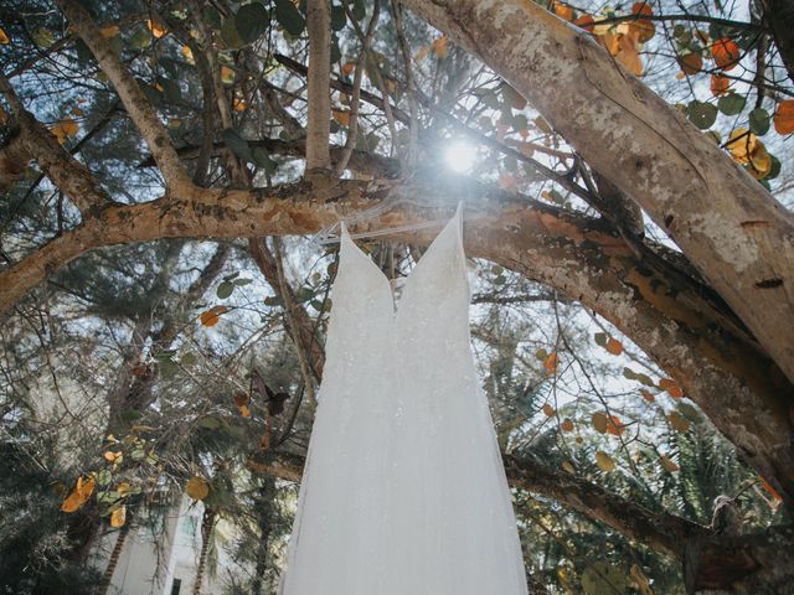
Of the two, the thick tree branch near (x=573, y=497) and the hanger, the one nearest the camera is the hanger.
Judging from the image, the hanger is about 0.4 m long.
